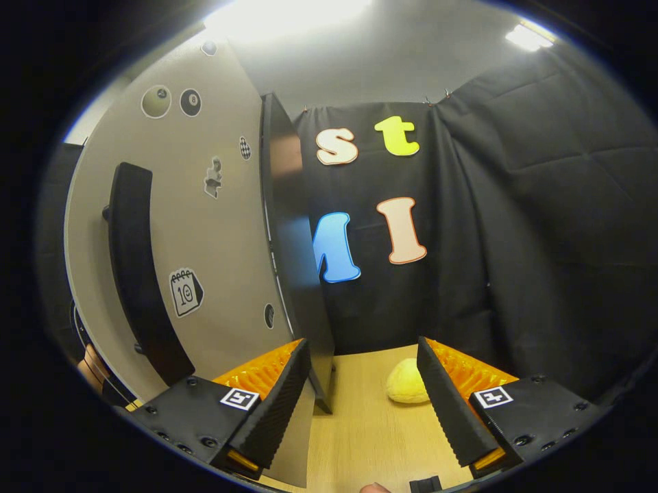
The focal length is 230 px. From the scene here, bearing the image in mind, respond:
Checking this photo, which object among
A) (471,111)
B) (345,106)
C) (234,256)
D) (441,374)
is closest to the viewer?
(441,374)

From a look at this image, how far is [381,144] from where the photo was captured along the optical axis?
0.831 meters

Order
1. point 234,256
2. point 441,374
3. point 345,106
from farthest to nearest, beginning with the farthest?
point 345,106 → point 234,256 → point 441,374

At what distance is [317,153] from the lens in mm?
852

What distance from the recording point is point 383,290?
0.784 metres

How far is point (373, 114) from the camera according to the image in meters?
0.855

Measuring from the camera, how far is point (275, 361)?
111mm

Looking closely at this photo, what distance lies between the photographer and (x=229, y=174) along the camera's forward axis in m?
0.261

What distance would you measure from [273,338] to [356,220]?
0.603m

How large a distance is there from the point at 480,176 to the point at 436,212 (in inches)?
9.86

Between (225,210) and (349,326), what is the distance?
0.702 m

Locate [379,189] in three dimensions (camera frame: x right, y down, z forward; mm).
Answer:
(191, -255, 812)

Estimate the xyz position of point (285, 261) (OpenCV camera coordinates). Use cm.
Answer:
(-7.7, 3.0, 38.0)

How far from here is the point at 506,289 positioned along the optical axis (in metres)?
0.579

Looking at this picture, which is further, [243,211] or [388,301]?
[388,301]

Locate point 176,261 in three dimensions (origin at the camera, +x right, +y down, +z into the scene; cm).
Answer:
(-13.2, 1.3, 15.4)

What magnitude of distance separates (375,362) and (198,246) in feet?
2.247

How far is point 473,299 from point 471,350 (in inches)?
10.70

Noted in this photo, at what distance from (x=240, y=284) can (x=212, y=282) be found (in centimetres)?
5.6

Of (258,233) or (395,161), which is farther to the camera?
(395,161)

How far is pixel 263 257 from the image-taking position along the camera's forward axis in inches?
13.33

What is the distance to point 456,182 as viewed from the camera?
73.3 cm

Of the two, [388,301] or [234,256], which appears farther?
[388,301]
